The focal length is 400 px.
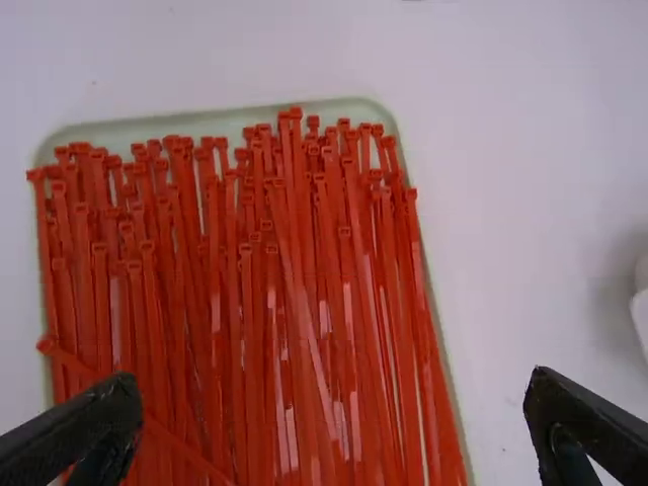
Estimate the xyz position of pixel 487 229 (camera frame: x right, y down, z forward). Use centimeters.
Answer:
(12.3, -1.4, 31.4)

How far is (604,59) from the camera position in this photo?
0.36m

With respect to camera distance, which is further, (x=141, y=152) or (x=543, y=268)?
(x=543, y=268)

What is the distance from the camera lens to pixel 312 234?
0.945ft

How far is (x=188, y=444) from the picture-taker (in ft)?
0.82

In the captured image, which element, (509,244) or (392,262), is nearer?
(392,262)

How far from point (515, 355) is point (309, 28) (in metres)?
0.31

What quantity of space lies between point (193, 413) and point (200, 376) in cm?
2.4

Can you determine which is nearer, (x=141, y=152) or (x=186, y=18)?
(x=141, y=152)

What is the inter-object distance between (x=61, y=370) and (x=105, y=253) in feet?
0.25

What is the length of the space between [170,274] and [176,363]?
59mm

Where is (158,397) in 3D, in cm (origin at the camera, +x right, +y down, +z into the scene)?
(-11.1, 9.6, 24.9)

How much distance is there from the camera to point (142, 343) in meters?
0.25

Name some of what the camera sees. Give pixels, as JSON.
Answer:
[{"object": "ties", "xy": [254, 303]}]

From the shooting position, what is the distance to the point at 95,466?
8.1 centimetres

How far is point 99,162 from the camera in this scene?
0.27m

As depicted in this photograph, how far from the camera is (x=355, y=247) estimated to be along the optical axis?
287 mm

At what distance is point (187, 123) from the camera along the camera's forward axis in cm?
29.3
